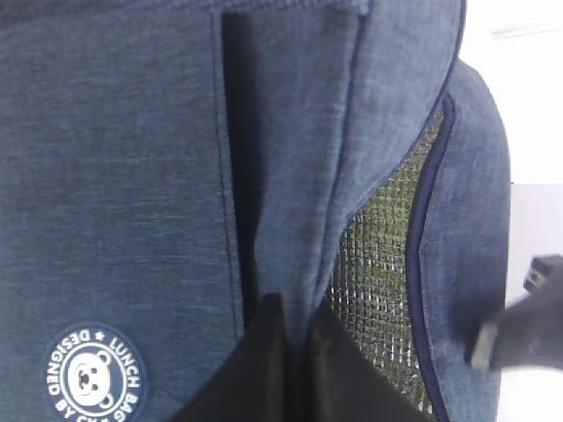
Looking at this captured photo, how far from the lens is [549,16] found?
69.1 centimetres

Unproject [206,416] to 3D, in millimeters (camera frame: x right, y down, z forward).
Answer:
(-11, 30, 70)

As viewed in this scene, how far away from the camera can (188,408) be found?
0.073m

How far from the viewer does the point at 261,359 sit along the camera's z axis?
8.7cm

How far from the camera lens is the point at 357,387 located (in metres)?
0.078

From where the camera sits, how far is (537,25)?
706 mm

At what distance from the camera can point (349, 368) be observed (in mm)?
84

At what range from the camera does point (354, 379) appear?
0.080m

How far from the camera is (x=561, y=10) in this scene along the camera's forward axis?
681mm

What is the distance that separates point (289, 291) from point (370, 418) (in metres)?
0.045

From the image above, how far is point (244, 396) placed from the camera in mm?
76

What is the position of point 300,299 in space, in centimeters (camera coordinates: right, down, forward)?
(0.4, 2.0, 10.8)

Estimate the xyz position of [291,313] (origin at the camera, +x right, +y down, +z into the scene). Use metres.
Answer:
(0.002, 0.023, 0.106)
